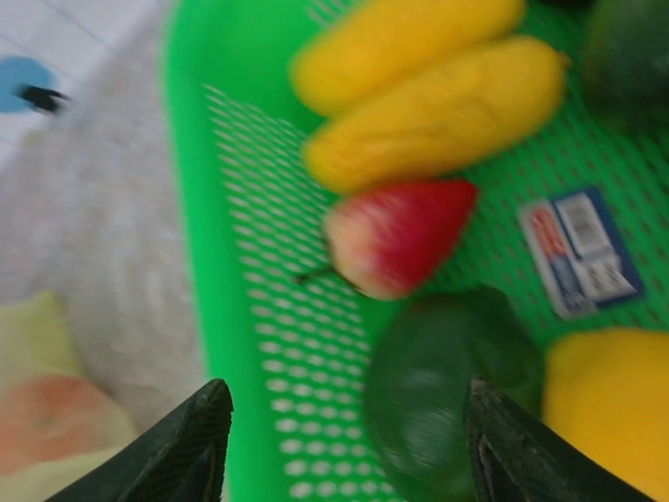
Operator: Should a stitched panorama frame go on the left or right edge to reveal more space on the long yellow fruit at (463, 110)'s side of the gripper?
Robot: right
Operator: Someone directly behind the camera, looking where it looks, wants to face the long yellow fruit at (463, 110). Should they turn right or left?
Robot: right
